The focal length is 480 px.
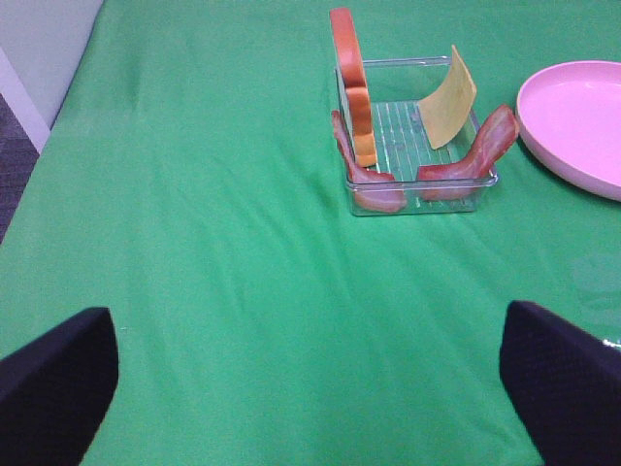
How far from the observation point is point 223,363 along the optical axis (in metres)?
0.372

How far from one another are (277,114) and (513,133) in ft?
0.870

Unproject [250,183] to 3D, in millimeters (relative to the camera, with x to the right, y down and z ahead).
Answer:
(-59, -29, 493)

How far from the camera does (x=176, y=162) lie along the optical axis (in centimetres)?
51.6

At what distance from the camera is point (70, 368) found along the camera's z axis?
0.323 feet

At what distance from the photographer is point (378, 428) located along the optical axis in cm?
33.8

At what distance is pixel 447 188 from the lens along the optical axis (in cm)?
43.4

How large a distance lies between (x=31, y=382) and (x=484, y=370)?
13.45 inches

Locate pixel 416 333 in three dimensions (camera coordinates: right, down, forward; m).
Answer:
(0.086, 0.097, 0.382)

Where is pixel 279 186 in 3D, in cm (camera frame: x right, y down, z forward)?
(-2.9, -2.5, 48.8)

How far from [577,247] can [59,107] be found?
1.913ft

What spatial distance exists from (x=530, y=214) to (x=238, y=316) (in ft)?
0.938

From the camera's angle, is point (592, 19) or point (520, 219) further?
point (592, 19)

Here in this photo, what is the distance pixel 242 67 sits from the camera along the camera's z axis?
62.5cm

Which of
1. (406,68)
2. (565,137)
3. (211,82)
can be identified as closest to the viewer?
(565,137)

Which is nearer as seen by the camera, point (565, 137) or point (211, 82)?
point (565, 137)

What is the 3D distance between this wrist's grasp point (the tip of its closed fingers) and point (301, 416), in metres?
0.252

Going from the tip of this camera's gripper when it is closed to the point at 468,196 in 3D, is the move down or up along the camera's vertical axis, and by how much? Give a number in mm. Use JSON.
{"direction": "up", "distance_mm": 46}

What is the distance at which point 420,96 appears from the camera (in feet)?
1.870

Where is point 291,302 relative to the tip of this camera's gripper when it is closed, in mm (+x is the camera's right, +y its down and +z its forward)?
(-14, 45, 283)

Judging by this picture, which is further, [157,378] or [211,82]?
[211,82]

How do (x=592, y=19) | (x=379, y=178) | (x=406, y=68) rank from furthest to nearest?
(x=592, y=19) → (x=406, y=68) → (x=379, y=178)

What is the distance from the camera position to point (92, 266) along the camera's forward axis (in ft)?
1.424

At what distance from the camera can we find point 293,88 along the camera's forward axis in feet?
1.943

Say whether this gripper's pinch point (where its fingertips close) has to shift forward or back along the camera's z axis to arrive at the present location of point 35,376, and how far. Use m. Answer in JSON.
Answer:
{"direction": "back", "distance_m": 0.034}

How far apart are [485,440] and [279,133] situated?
356 millimetres

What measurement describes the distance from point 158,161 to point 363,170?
0.743 feet
